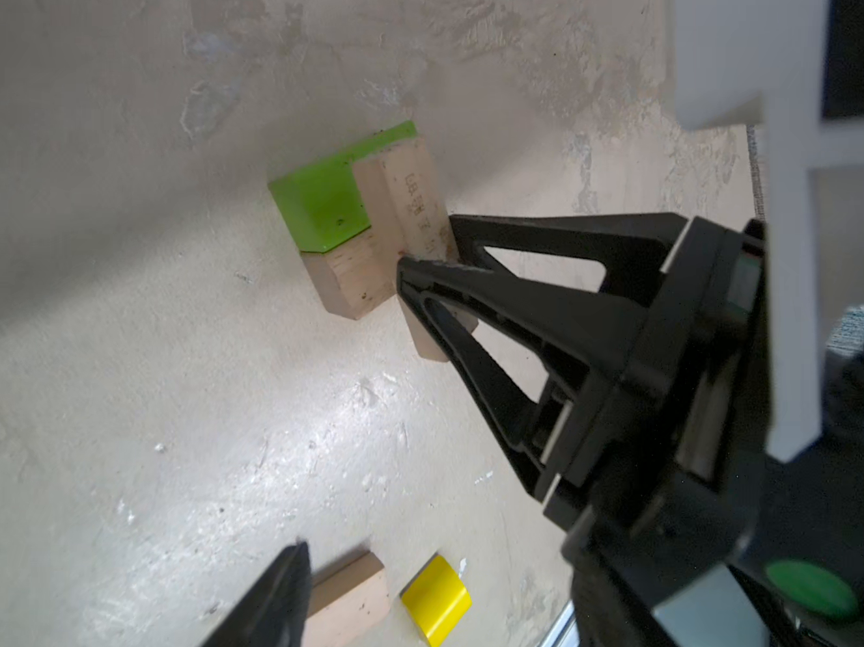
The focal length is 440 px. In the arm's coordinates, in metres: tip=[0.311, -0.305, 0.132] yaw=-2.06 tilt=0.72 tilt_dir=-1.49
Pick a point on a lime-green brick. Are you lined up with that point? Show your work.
Lime-green brick: at (317, 198)
Going straight down, the gripper lands at: (272, 380)
Offset right in the image: about 0.011 m
Offset up in the image: about 0.071 m
Image right, in the arm's axes = (cos(yaw), sin(yaw)) = (cos(-2.06), sin(-2.06)) = (-0.470, -0.883)
Image up, in the arm's axes = (-sin(yaw), cos(yaw)) = (0.883, -0.470)
Move = offset right * image right + offset up * image up = 0.011 * (-0.470, -0.883) + 0.071 * (0.883, -0.470) = (0.058, -0.043) m
New position = tip + move = (0.311, -0.305) + (0.058, -0.043) = (0.369, -0.348) m
Distance to move = sqrt(0.058^2 + (-0.043)^2) = 0.072 m
Lined up (within 0.02 m)? 0.072 >= 0.02, so no
